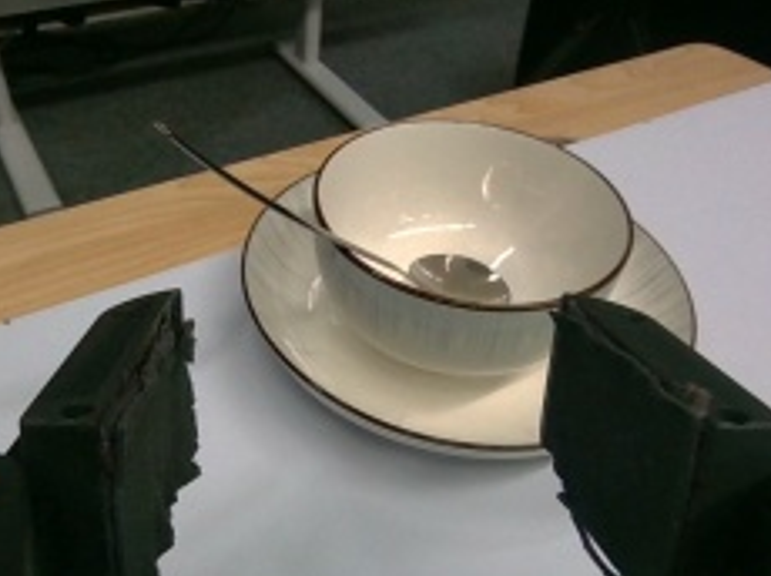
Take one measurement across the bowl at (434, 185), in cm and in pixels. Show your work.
Actual size ~ 10.8 cm
Edges: (316, 247), (628, 247)
Size in pixels = 628 - 316 = 312 px
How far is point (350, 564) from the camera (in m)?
0.239
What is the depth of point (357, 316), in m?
0.256
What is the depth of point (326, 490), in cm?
25.8
